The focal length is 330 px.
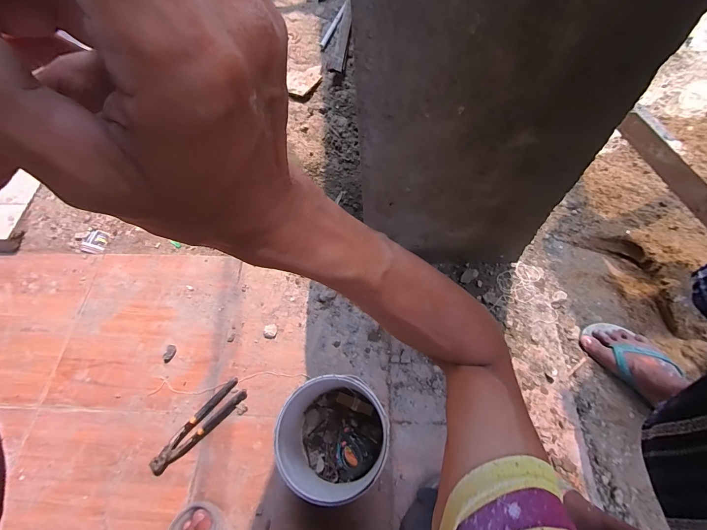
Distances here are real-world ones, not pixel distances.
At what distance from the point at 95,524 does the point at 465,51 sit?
3.341ft

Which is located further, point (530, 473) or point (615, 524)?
point (615, 524)

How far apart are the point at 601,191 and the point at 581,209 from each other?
0.084 m

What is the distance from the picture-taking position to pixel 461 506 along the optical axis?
21.5cm

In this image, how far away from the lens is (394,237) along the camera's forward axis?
29.94 inches

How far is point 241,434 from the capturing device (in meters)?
0.712

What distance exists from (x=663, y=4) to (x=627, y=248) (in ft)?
2.386

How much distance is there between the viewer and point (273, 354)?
0.789 m

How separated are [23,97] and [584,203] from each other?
1.217m

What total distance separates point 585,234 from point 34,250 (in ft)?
5.224

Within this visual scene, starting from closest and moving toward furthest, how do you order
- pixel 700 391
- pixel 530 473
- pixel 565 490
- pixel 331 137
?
pixel 530 473 → pixel 700 391 → pixel 565 490 → pixel 331 137

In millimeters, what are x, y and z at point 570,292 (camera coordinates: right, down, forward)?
(567, 71, 866)

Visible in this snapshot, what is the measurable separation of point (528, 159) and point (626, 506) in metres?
0.696

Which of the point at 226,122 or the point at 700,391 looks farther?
the point at 700,391

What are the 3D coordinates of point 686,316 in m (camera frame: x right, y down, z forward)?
(0.726, 0.113, 0.725)

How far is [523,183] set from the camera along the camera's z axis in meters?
0.606

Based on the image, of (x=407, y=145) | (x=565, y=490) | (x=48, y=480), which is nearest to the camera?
(x=407, y=145)

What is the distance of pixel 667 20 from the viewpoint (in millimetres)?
365

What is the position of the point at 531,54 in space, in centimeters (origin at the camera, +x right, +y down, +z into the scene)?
(21.6, -25.6, 40.4)

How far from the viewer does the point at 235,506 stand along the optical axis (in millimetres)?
651

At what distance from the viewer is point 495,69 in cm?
41.7

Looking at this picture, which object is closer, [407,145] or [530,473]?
[530,473]

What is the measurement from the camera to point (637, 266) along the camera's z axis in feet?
2.858
